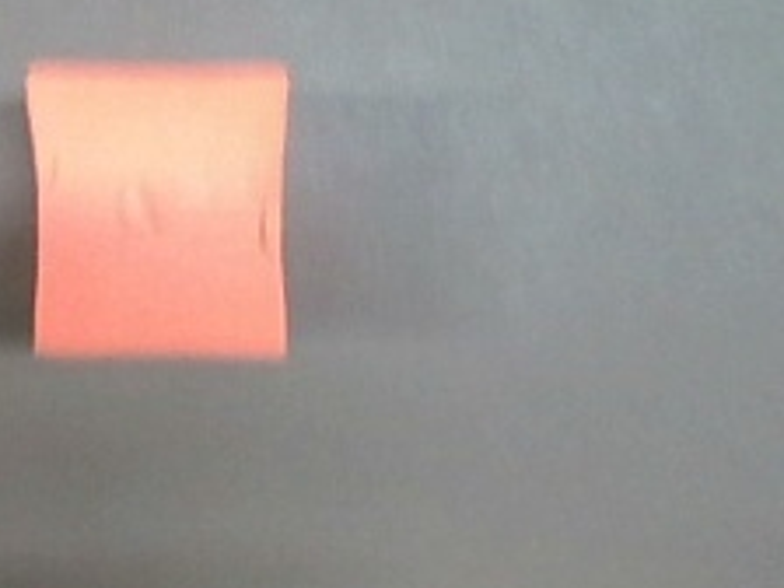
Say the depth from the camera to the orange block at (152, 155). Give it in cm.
32.6 centimetres.
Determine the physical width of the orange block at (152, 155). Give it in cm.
5.8 centimetres.
